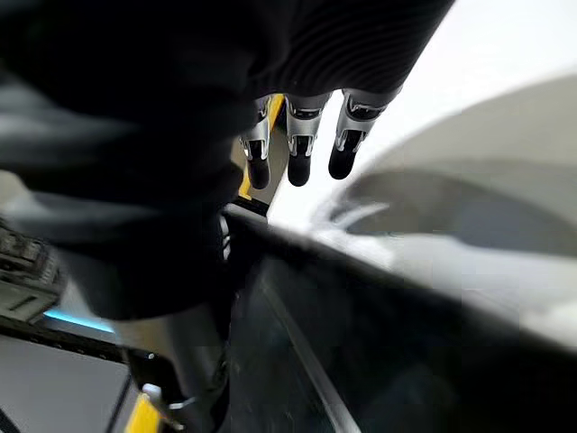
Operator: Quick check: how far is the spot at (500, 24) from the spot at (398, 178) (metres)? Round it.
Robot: roughly 0.05 m
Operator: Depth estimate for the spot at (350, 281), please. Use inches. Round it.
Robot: roughly 4 in
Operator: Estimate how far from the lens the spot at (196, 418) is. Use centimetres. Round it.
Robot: roughly 8 cm
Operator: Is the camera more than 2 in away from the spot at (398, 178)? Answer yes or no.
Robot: yes
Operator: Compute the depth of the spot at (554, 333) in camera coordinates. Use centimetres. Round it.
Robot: roughly 5 cm
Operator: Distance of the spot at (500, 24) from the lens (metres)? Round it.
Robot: roughly 0.08 m
